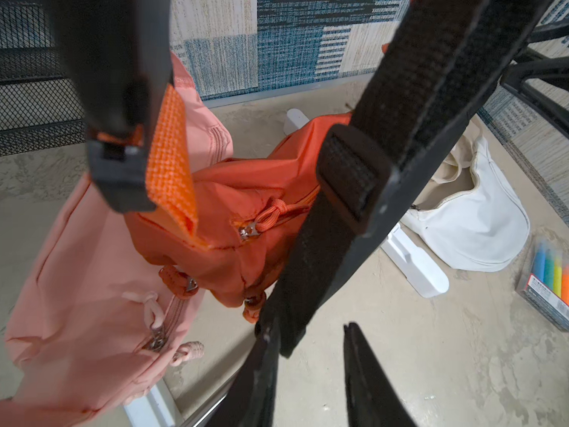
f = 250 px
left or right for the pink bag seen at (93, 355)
left

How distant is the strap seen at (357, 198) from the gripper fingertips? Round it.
6cm

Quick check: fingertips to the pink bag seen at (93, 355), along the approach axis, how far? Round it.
4cm

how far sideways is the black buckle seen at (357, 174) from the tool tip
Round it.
1cm right

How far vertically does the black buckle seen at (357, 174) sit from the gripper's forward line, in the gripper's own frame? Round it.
6cm up

